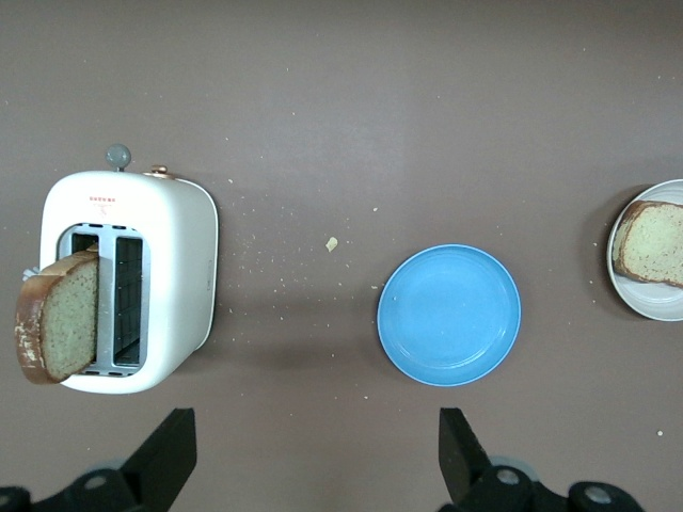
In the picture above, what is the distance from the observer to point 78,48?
520 mm

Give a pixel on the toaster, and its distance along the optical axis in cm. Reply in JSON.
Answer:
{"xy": [128, 284], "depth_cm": 43.5}

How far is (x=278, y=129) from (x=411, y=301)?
29.3 cm

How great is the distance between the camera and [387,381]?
59.3 cm

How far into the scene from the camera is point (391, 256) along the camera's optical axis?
572mm

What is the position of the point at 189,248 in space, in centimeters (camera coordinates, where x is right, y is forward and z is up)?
(-16.5, 43.9, 1.4)

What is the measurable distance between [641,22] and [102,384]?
78.9 cm

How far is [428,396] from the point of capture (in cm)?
59.8

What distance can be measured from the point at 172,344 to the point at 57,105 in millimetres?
360

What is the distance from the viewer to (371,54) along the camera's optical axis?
539 mm

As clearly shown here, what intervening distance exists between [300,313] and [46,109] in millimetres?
421

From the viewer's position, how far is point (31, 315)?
32.4 cm

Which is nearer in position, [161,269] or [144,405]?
[161,269]

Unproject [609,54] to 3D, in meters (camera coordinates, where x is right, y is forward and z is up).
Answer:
(0.359, 0.555, 0.279)

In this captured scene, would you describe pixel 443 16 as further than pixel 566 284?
No

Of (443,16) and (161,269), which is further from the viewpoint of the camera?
(443,16)

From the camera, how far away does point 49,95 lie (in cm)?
52.5

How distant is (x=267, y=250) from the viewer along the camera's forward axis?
0.56 metres
